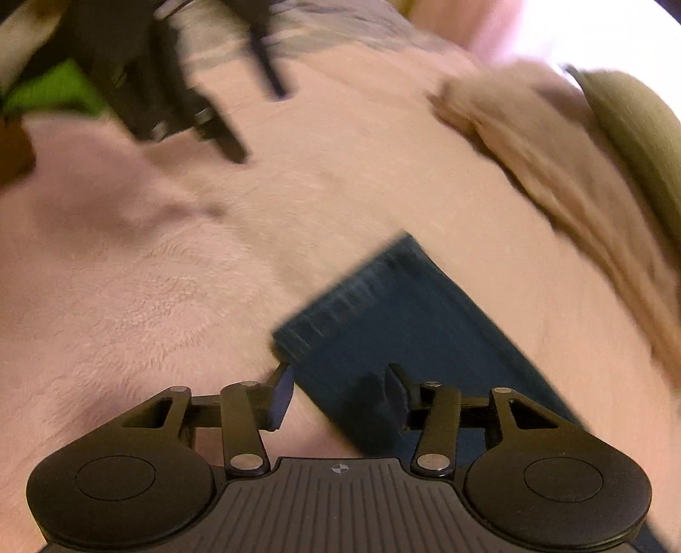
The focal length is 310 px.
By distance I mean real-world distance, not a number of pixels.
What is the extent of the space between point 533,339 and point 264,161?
28.6cm

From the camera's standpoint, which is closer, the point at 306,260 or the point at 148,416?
the point at 148,416

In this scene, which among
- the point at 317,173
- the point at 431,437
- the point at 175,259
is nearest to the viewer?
the point at 431,437

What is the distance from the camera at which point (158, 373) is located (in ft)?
0.49

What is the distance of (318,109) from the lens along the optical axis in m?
0.33

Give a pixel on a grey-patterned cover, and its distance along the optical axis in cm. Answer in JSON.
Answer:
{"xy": [340, 30], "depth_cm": 52.6}

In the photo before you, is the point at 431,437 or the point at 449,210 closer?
the point at 431,437

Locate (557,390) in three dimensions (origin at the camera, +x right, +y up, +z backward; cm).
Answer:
(19.8, -8.5, -21.9)

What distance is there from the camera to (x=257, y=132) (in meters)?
0.28

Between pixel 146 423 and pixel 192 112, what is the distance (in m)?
0.09

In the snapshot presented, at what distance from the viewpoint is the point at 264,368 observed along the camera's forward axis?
0.17 meters

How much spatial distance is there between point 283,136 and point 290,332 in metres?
0.21

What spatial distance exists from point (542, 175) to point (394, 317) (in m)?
0.33

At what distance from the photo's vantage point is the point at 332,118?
32.5cm

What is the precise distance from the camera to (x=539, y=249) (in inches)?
11.81

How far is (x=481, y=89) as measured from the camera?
0.33 metres

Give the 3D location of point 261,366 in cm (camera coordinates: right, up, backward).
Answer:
(-3.9, -4.0, -17.0)

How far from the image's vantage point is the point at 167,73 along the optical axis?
0.233 ft
